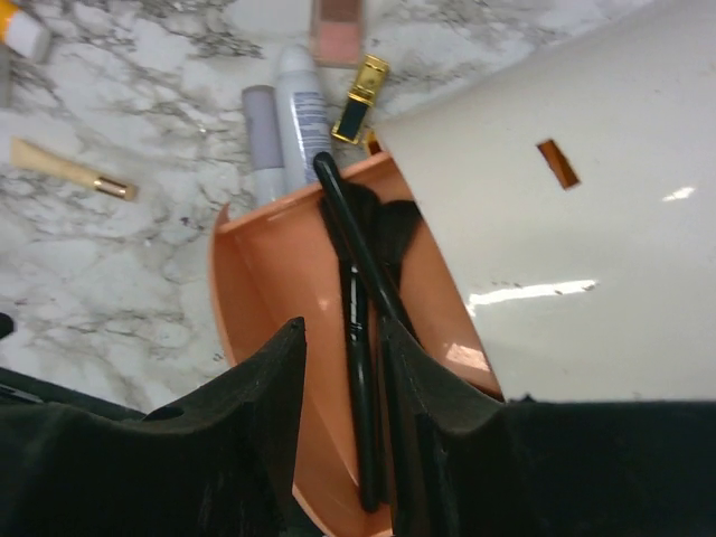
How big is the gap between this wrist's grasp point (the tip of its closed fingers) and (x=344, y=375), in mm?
115

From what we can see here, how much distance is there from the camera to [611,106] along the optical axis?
0.171 meters

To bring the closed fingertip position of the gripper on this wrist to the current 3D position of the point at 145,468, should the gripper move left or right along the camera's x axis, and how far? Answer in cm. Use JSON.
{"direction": "left", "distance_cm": 1.7}

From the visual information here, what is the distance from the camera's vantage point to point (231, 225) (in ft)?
0.725

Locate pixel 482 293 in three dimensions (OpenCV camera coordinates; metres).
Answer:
(0.046, 0.008, 0.166)

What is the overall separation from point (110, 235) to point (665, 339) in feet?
1.505

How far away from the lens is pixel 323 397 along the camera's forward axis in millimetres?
260

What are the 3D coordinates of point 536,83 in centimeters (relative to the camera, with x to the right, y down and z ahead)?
(7.7, -8.3, 19.1)

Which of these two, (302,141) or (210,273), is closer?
(210,273)

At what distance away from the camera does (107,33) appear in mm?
406

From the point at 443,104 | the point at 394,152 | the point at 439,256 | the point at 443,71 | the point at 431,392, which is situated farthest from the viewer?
the point at 443,71

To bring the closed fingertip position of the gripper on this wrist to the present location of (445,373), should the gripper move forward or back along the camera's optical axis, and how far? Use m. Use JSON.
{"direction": "back", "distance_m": 0.054}

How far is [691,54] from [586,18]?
260 mm

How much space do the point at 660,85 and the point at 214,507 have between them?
20.5 cm

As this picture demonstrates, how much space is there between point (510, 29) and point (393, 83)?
0.371 ft

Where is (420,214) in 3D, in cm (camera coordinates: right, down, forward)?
(3.0, -3.0, 22.8)

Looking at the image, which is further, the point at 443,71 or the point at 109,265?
the point at 109,265

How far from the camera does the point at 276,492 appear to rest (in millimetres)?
97

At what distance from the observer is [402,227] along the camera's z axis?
8.85 inches

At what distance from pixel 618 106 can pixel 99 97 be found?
1.448 ft

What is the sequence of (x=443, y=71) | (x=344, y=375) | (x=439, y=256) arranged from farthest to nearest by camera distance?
(x=443, y=71), (x=344, y=375), (x=439, y=256)

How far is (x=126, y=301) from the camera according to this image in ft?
1.452

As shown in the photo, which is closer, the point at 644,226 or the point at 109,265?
the point at 644,226

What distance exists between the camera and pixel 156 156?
42.0cm

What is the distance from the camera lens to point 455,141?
0.604 ft

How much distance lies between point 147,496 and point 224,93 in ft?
1.383

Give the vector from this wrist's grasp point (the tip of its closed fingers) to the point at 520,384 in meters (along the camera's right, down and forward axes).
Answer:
(0.068, 0.024, 0.020)
